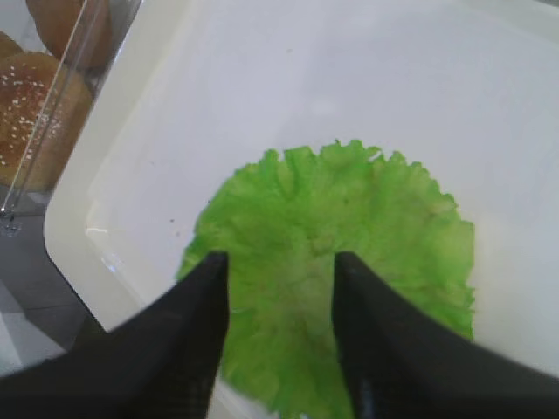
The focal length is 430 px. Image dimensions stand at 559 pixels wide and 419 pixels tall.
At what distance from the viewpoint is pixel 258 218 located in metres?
0.195

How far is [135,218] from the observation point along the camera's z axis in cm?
27.1

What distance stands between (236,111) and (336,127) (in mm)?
63

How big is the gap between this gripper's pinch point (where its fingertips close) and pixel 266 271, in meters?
0.070

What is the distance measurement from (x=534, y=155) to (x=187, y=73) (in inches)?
7.54

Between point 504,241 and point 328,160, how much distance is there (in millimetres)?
75

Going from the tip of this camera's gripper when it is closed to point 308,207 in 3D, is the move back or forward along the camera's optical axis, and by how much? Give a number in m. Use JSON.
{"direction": "forward", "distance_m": 0.062}

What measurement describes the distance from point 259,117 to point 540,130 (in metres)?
0.130

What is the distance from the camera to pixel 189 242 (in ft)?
0.803

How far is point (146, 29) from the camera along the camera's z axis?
26.2cm

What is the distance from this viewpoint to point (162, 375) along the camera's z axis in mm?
62

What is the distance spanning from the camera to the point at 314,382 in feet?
0.568

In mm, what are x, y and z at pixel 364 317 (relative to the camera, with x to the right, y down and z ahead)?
(17, 24, 86)

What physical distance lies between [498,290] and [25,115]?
0.282 m

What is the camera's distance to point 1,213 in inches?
9.93

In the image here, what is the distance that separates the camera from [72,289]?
0.255 m

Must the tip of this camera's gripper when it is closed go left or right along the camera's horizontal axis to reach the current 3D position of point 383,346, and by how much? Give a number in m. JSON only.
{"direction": "right", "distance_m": 0.017}

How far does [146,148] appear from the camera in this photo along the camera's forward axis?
27.2 centimetres

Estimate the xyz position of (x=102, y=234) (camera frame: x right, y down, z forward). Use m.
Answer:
(-0.119, 0.025, 0.285)

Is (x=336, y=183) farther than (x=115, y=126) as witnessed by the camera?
No

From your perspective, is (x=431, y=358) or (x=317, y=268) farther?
(x=317, y=268)

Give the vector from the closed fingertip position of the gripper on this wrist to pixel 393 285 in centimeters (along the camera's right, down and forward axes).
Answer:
(4.3, 0.9, 4.2)

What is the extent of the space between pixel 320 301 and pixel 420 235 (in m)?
0.050

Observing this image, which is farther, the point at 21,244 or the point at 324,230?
the point at 21,244

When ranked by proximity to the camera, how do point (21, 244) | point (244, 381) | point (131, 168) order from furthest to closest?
1. point (21, 244)
2. point (131, 168)
3. point (244, 381)

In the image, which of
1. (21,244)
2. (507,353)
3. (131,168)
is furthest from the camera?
(21,244)

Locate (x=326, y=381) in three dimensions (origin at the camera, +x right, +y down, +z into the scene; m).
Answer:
(0.018, 0.074, 0.171)
